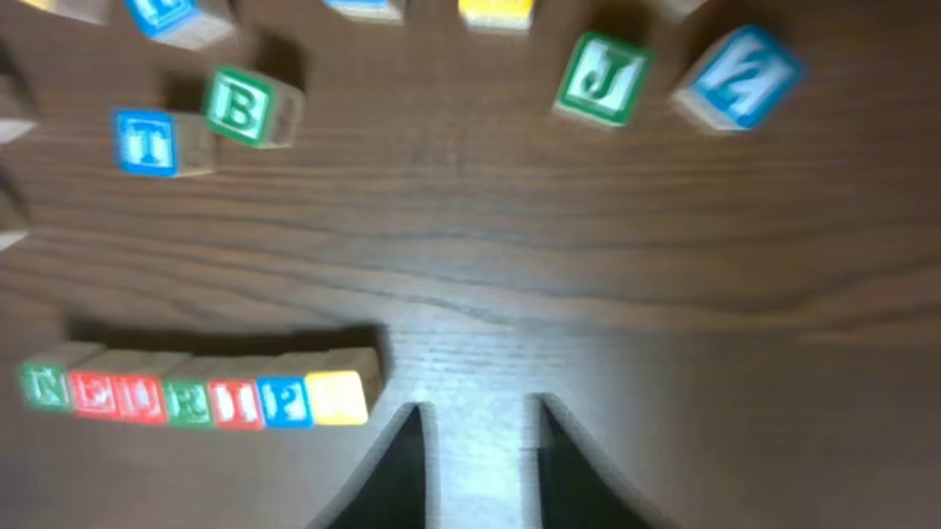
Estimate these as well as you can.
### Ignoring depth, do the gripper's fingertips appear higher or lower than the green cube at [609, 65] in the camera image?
lower

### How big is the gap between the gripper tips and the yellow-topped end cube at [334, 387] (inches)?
6.9 in

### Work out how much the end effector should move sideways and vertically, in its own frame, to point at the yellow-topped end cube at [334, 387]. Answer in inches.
2.8 in to the left, 3.7 in down

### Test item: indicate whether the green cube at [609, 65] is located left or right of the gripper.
right

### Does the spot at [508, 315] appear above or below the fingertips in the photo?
above

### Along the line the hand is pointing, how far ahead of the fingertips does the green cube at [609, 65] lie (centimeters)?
13.7 cm

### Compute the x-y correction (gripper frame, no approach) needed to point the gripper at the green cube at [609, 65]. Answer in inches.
2.3 in to the right, 2.5 in up

